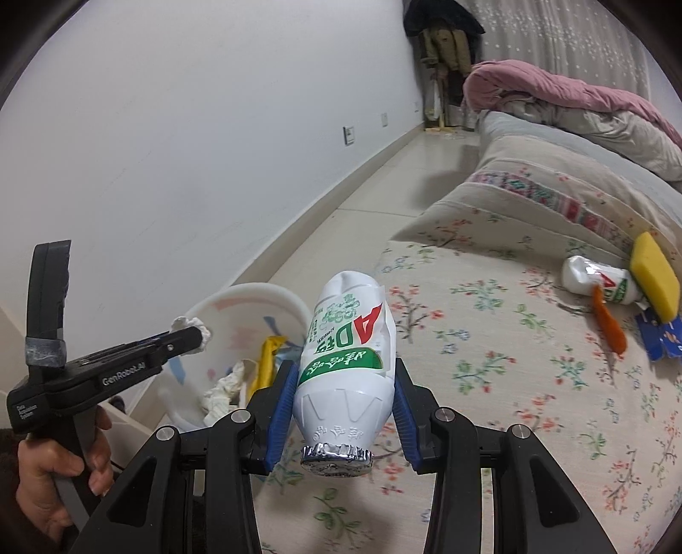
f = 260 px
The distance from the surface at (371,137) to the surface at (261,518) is 149.0cm.
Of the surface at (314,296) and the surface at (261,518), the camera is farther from the surface at (314,296).
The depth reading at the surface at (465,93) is 63.0cm.
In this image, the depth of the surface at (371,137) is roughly 120.0cm.
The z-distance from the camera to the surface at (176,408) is 21.0cm.
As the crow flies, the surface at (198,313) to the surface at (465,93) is 101.3cm.
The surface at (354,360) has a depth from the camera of 9.8cm.
